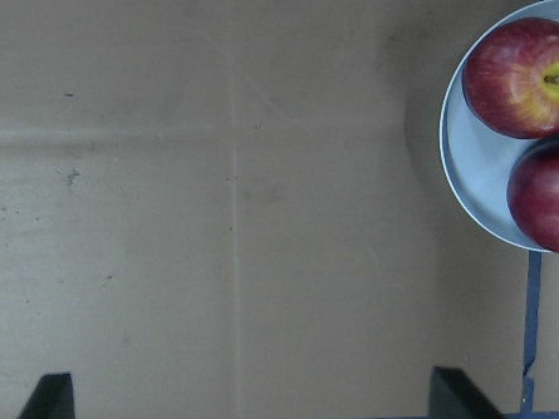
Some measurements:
Q: How far would the fingers have to move in a straight line to touch the dark red apple at (555, 190)? Use cm. Roughly is fine. Digits only.
A: 32
